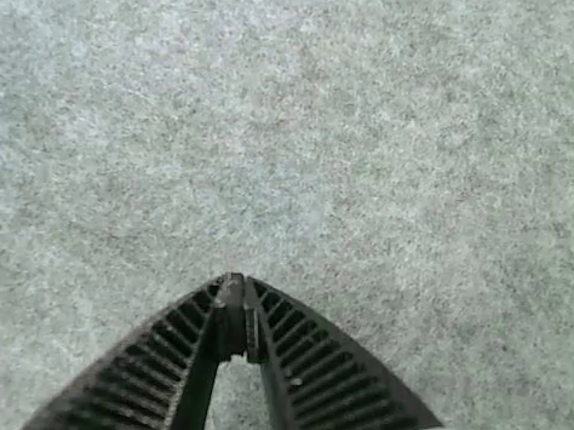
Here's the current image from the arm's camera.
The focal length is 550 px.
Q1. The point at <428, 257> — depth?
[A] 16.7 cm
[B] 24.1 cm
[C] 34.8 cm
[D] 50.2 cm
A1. [A]

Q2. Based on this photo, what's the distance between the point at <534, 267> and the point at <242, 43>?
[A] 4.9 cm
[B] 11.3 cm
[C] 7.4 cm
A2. [B]

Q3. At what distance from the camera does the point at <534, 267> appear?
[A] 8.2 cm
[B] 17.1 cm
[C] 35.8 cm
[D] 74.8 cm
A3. [B]

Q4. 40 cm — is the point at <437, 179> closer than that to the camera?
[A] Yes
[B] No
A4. [A]

